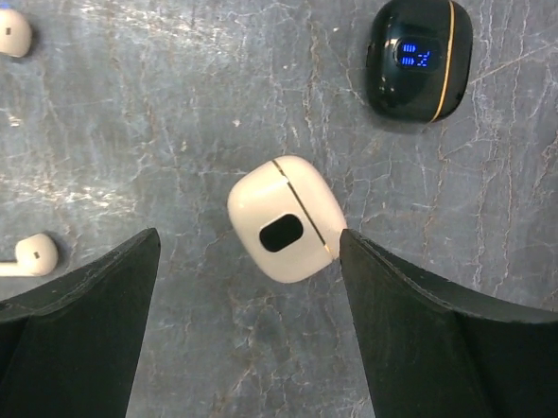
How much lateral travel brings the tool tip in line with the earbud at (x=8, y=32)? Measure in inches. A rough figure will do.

Left 4 in

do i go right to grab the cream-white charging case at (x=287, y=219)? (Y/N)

Y

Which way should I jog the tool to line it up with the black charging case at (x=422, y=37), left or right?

Right

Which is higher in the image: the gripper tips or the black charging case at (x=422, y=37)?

The black charging case at (x=422, y=37)

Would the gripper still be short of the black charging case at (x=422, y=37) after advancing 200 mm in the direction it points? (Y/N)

N

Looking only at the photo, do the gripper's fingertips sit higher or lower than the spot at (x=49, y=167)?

Lower

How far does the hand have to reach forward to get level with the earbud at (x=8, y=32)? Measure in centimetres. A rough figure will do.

~6 cm

